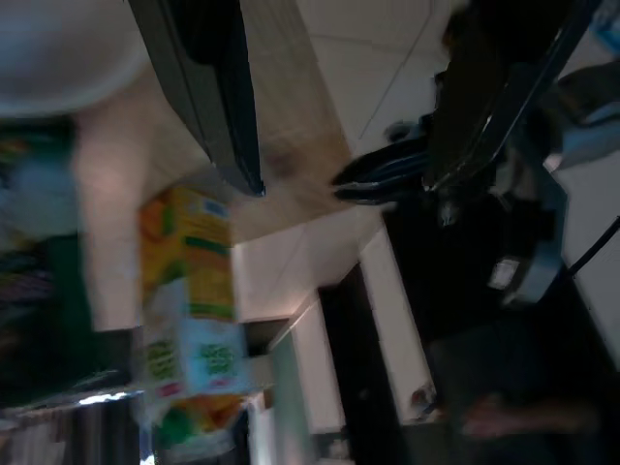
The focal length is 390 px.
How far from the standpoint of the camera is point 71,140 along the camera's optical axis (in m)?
0.26

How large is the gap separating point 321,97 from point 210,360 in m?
0.23

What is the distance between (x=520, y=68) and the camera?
0.07 metres

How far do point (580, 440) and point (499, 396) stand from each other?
0.613 feet

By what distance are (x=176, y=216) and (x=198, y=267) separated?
5.1 centimetres

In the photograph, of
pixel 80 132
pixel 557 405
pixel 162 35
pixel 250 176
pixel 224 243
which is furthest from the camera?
pixel 557 405

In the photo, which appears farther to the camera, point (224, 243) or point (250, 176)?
point (224, 243)

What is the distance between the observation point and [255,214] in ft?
1.42

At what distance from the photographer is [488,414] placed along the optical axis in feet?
3.12

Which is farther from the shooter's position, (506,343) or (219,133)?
(506,343)

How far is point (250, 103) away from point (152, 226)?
1.040 feet

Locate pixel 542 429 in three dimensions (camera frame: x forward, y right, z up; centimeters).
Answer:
(92.2, 56.9, -46.0)

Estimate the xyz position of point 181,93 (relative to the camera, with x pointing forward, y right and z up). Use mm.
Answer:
(69, -23, 27)

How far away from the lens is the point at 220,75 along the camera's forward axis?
6.5 cm

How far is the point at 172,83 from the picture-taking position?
68 millimetres

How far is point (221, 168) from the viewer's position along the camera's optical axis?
0.09 metres

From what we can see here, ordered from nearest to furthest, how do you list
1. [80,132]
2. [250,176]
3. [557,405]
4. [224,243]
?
1. [250,176]
2. [80,132]
3. [224,243]
4. [557,405]

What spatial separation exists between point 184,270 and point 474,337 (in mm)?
871

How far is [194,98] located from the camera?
0.07m

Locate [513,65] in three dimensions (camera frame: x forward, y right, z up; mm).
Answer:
(65, 35, 30)

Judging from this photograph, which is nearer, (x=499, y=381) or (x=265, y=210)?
(x=265, y=210)

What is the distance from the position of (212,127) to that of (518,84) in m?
0.06

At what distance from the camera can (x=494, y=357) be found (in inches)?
38.53
